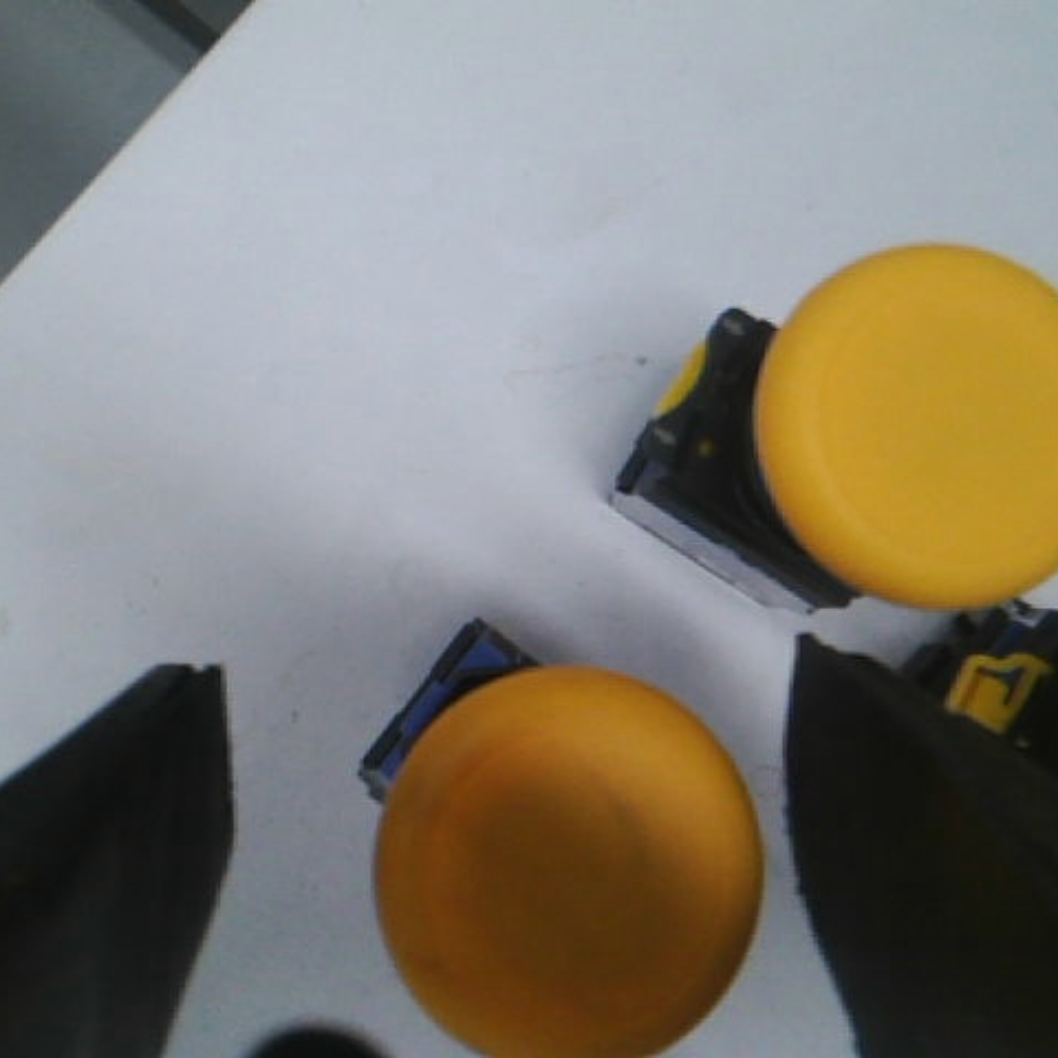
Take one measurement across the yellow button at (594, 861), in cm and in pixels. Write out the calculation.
Actual size ≈ 3.9 cm
Endpoints: (375, 861), (763, 861)
Size in pixels = 763 − 375 = 388 px
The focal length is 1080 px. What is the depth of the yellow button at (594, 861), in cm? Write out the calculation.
Distance from the camera = focal length × actual size / size in pixels = 1080 × 3.9 / 388 = 10.9 cm
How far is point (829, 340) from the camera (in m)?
0.114
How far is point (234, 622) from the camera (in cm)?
17.9
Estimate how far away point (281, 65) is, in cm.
19.0
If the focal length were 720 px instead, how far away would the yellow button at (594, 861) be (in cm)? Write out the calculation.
Distance from the camera = focal length × actual size / size in pixels = 720 × 3.9 / 388 = 7.2 cm
